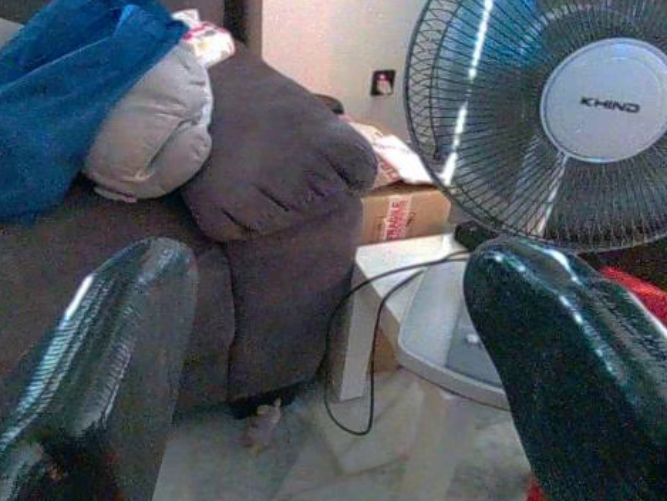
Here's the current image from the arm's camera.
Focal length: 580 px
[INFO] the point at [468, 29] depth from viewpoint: 53.6 cm
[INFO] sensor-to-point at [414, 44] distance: 55.3 cm
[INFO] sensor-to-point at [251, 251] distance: 82.1 cm
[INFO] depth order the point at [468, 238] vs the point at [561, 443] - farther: the point at [468, 238]
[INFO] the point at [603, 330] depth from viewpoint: 7.2 cm
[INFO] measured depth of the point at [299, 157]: 78.8 cm
